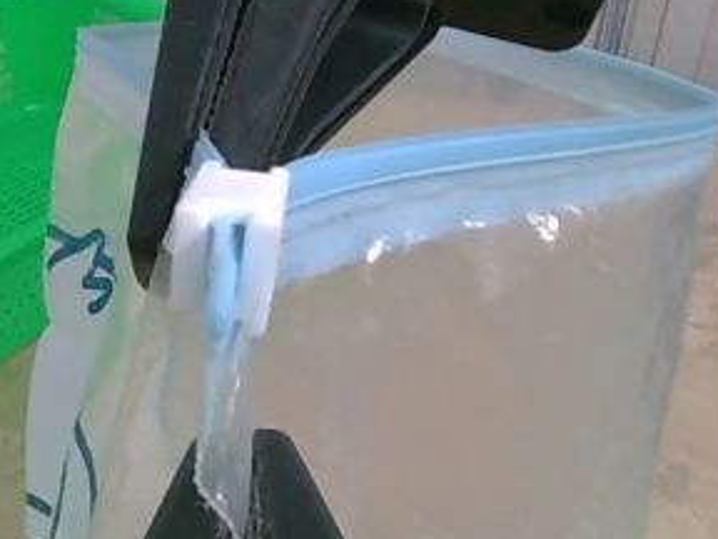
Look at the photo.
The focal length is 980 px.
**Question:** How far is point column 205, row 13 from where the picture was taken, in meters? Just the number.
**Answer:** 0.108

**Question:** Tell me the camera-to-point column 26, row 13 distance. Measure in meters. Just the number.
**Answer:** 0.656

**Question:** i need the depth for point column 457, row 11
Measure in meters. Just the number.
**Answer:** 0.173

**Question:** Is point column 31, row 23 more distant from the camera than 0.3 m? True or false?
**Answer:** true

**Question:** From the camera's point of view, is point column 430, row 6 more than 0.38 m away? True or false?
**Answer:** false

